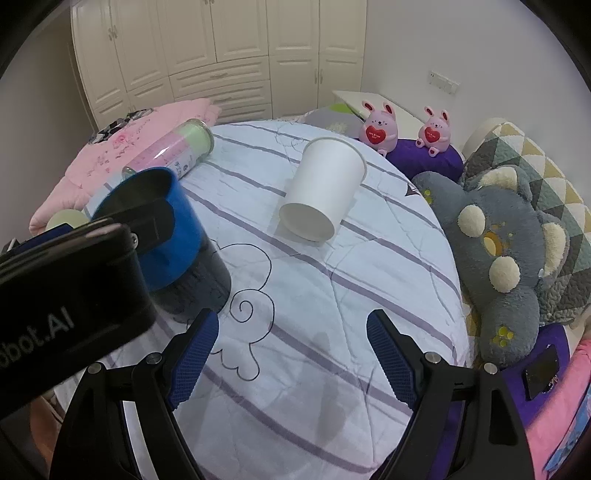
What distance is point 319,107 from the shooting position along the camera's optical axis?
1693 mm

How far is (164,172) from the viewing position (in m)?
0.108

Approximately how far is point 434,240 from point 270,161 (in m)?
0.236

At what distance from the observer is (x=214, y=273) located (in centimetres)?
14.9

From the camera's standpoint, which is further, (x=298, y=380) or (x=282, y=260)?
(x=282, y=260)

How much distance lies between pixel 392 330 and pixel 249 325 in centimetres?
11.3

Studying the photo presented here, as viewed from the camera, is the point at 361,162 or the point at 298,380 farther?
the point at 361,162

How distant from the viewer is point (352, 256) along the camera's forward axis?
0.671 ft

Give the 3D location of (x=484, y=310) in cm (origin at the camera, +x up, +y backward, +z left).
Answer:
(-15.6, -43.5, -51.7)

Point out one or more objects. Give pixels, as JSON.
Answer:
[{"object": "blue cup", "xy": [174, 229]}]

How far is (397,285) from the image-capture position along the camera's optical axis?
0.608 feet

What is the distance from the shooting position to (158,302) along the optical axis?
0.133 metres

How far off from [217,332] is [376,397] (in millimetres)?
121

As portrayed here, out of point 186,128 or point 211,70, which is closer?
point 186,128

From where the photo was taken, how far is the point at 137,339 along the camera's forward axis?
0.514 feet

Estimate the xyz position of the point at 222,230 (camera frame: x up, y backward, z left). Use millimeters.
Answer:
(23, -227, 72)

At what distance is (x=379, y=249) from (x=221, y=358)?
171 millimetres

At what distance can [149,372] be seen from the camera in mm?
61
